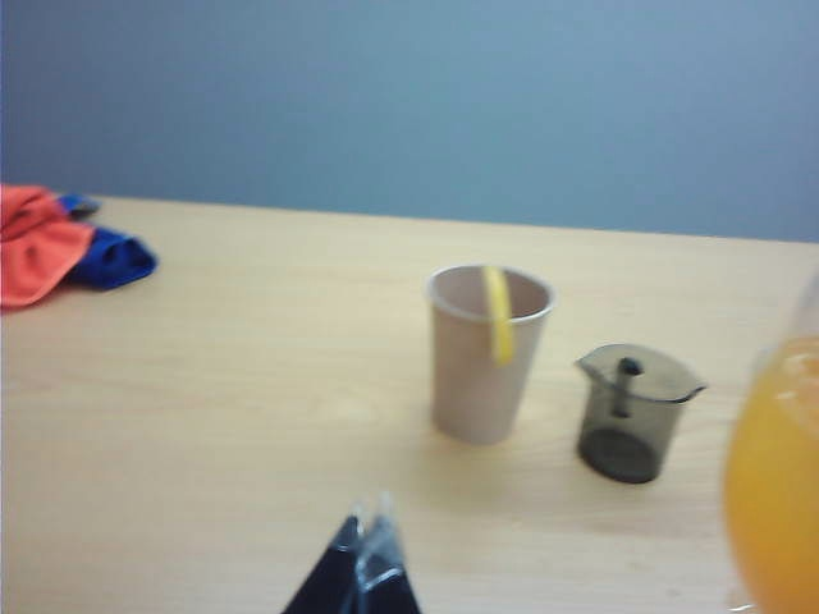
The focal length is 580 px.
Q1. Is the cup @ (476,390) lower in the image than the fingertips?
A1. No.

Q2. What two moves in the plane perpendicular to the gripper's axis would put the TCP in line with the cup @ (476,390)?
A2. Right: 39 millimeters / down: 122 millimeters.

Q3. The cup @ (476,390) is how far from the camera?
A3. Around 331 millimeters.

